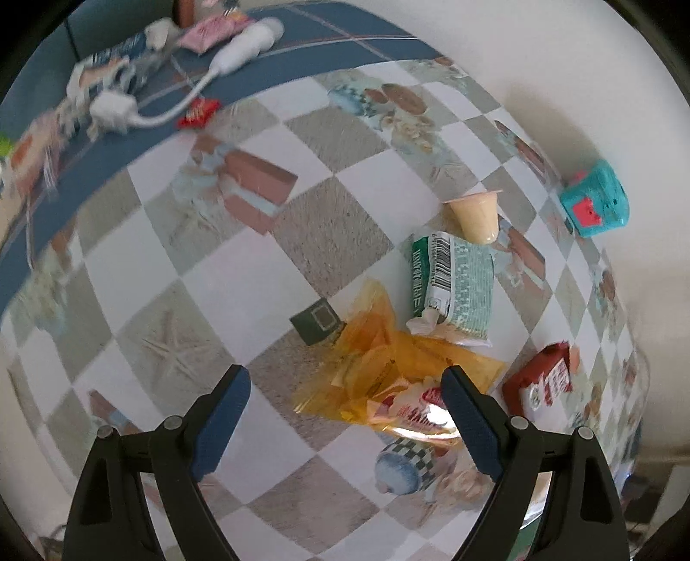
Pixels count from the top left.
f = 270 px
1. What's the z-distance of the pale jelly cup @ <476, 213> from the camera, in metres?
0.161 metres.
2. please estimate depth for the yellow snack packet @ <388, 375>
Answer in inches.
4.5 inches.
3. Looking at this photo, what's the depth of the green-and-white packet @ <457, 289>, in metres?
0.147 metres.
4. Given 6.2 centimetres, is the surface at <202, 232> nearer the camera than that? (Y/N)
N.
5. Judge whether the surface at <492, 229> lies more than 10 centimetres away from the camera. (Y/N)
Y.
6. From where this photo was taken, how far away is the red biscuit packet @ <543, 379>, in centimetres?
15.5 centimetres.
